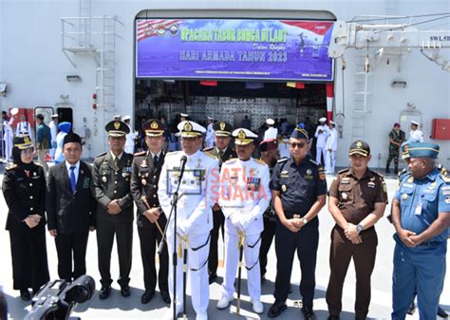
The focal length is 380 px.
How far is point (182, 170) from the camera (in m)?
3.23
